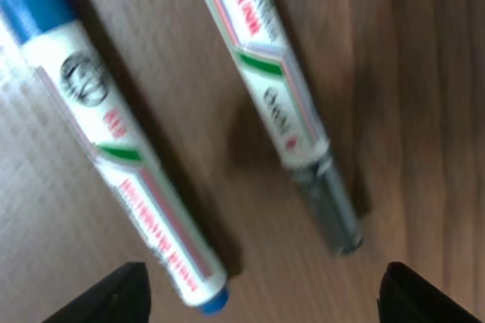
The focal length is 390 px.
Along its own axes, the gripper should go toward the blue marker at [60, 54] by 0.05 metres to the left and 0.05 metres up.
